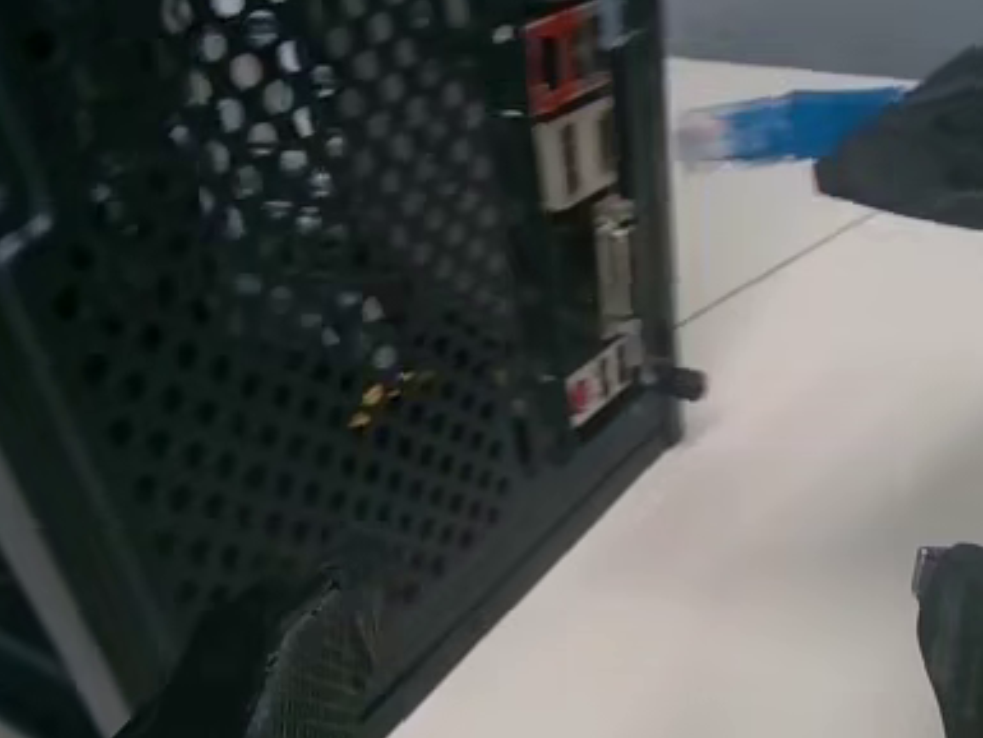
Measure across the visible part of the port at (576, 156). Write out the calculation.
Actual size ≈ 2.0 cm
Edge pixels: (571, 111), (582, 202)
Size in the image = √((582 − 571)² + (202 − 111)²) = 92 px
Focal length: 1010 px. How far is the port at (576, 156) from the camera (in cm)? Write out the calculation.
Distance from the camera = focal length × actual size / size in the image = 1010 × 2.0 / 92 = 22.0 cm
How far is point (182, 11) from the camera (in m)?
0.142
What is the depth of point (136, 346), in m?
0.148
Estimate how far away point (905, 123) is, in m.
0.155
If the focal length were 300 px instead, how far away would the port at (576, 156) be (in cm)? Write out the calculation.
Distance from the camera = focal length × actual size / size in the image = 300 × 2.0 / 92 = 6.5 cm
